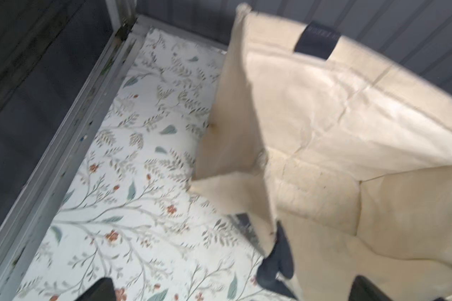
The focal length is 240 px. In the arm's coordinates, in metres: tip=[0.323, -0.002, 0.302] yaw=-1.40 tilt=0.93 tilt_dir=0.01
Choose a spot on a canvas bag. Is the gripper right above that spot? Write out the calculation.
Canvas bag: at (339, 148)
Going straight down, the gripper lands at: (191, 278)
Gap right in the image ≈ 0.217 m
Gap up in the image ≈ 0.174 m
Image right, in the arm's axes = (cos(yaw), sin(yaw)) = (cos(-1.40), sin(-1.40)) = (0.170, -0.985)
Image up, in the arm's axes = (-sin(yaw), cos(yaw)) = (0.985, 0.170)
Move = gap right × image right + gap up × image up = 0.217 × (0.170, -0.985) + 0.174 × (0.985, 0.170) = (0.208, -0.184) m
New position = tip + move = (0.323, -0.002) + (0.208, -0.184) = (0.531, -0.186) m
Distance to move = √(0.208² + (-0.184)²) = 0.278 m
Lined up (within 0.02 m)? 0.278 ≥ 0.02, so no
